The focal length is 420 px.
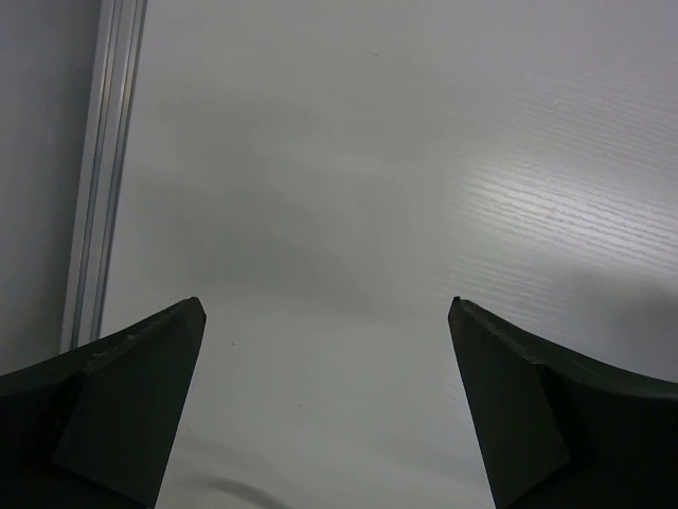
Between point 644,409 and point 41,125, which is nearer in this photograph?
point 644,409

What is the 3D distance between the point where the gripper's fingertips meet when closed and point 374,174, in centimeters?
15.3

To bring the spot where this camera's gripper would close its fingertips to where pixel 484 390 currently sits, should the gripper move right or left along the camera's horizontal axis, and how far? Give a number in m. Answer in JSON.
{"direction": "right", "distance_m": 0.045}

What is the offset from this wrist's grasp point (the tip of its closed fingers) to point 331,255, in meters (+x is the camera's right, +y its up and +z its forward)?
(-0.002, 0.019, 0.146)

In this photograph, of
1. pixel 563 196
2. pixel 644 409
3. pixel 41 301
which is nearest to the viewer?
pixel 644 409

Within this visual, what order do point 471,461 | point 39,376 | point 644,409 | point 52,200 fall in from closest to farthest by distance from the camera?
point 644,409, point 39,376, point 471,461, point 52,200

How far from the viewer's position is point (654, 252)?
10.45 inches

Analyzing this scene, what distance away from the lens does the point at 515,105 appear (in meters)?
0.262

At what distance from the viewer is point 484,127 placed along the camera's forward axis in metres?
0.266

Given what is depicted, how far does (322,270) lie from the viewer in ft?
0.976

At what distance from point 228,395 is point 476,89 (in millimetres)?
285

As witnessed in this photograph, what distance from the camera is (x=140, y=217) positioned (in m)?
0.310

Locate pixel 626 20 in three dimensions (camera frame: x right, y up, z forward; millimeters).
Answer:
(169, 140, 245)

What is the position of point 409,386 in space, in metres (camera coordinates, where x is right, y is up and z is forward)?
(0.049, -0.096, 0.304)

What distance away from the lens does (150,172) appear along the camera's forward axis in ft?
0.993

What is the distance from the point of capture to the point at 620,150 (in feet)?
0.846

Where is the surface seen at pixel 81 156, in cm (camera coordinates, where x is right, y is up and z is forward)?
(-21.9, 8.2, 34.3)

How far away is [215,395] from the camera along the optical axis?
32.7 cm

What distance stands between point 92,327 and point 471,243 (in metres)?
0.308

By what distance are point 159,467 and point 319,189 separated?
0.676ft

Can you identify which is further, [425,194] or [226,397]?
[226,397]

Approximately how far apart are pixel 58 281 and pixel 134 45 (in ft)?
0.745

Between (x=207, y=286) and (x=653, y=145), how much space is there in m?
0.314

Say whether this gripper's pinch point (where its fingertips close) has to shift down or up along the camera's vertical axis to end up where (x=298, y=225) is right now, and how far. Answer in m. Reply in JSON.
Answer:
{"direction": "up", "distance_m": 0.040}

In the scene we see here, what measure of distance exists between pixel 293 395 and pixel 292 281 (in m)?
0.089

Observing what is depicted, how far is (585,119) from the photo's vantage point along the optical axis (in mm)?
258

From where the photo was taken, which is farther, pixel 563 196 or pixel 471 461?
pixel 471 461
